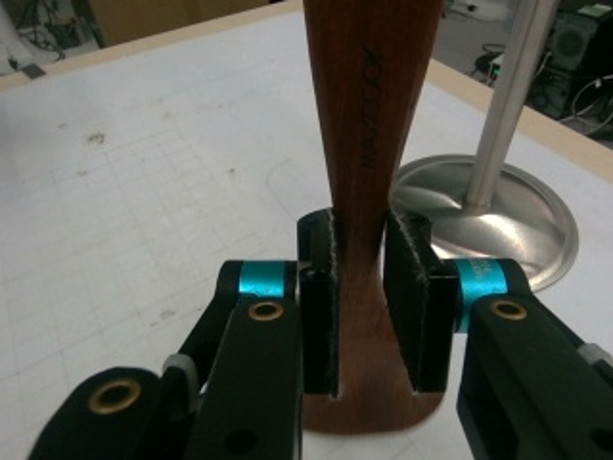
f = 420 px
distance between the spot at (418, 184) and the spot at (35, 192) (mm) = 326
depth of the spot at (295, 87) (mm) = 467
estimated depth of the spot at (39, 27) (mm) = 2008
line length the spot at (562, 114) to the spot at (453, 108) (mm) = 1326
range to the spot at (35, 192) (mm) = 365
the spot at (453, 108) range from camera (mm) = 418
